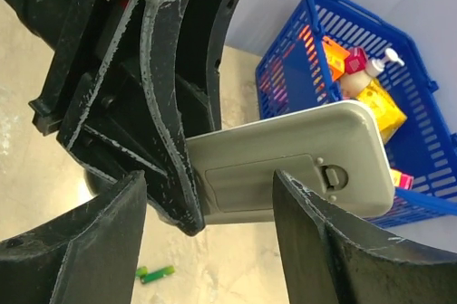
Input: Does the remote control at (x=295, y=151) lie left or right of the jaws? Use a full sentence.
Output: The lateral correction needed for the remote control at (x=295, y=151) is to the right.
